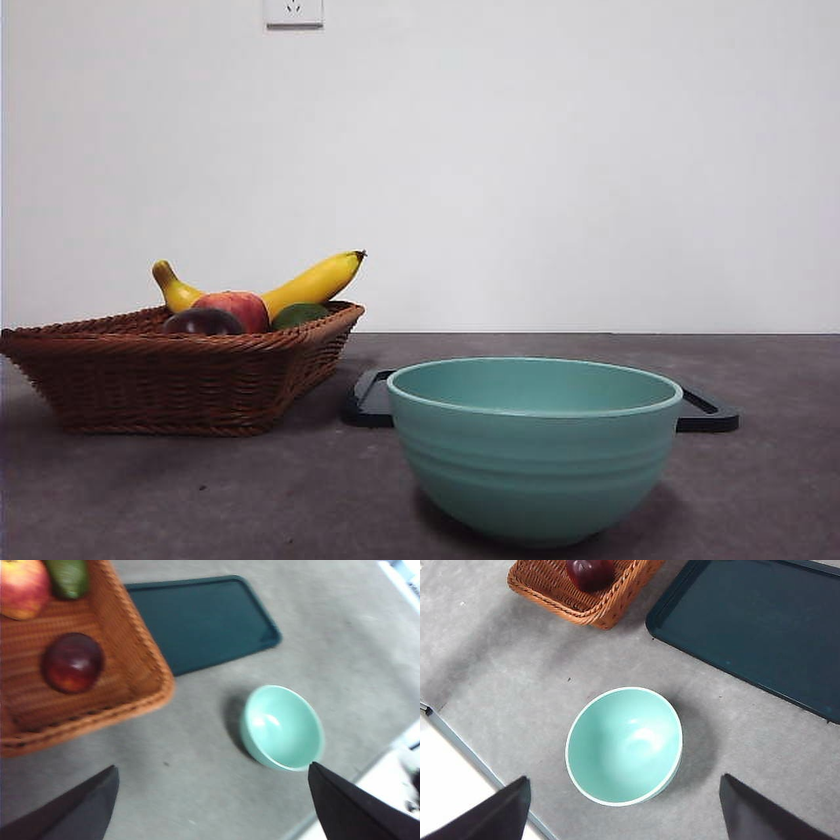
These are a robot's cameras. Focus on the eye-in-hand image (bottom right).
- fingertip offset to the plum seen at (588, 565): left: 4.7 centimeters; up: 7.1 centimeters; forward: 39.4 centimeters
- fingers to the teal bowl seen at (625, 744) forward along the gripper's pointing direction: 24.3 centimeters
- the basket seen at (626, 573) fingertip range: 35.0 centimeters
